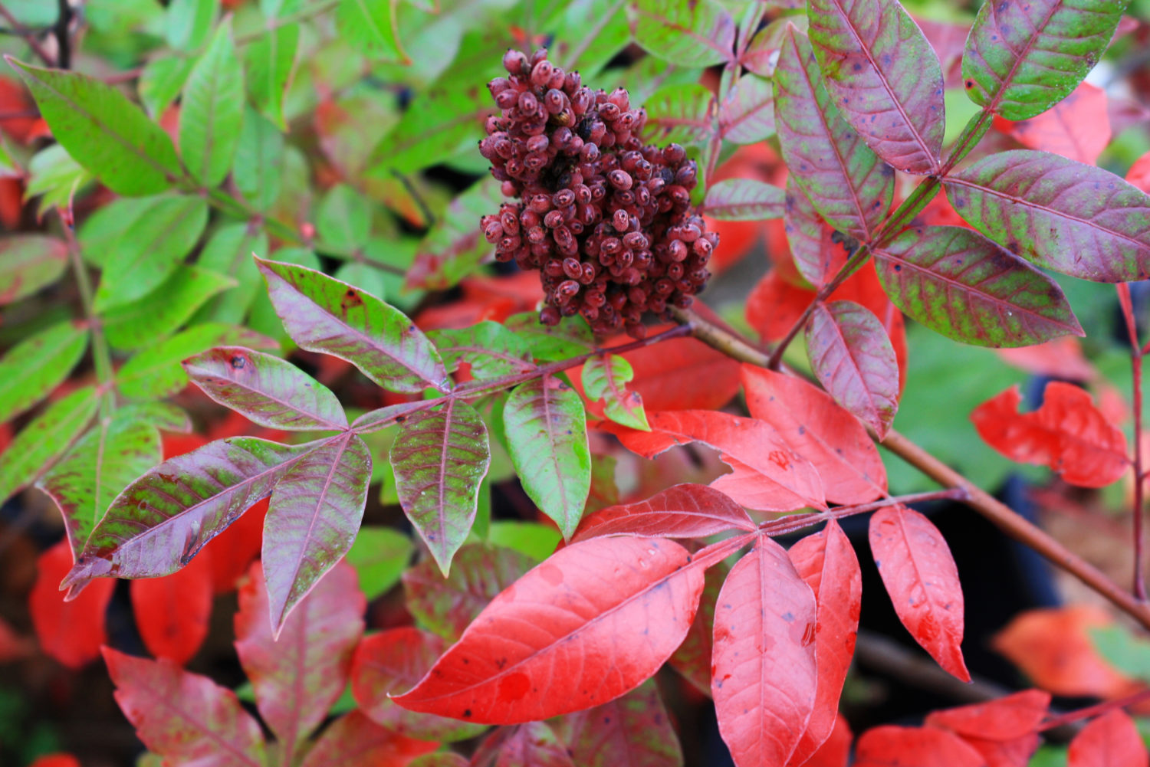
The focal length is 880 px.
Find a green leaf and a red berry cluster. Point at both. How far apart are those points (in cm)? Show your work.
Green leaf: at (973, 289), depth: about 18.0 cm
Red berry cluster: at (590, 199), depth: about 18.0 cm
Offset across the image: about 8.0 cm
Depth offset = 18.0 - 18.0 = 0.0 cm
Total distance = sqrt(offset across the image^2 + depth offset^2) = sqrt(8.0^2 + 0.0^2) = 8.0 cm
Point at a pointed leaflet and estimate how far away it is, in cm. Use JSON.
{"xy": [568, 635], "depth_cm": 16.1}
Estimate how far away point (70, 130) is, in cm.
21.9
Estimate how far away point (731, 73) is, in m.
0.23
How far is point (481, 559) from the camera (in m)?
0.23
